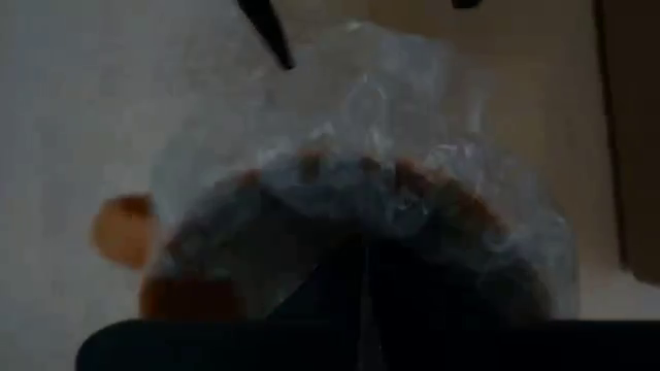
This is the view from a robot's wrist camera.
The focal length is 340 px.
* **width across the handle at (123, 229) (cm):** 3.2
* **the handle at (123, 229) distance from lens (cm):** 16.1
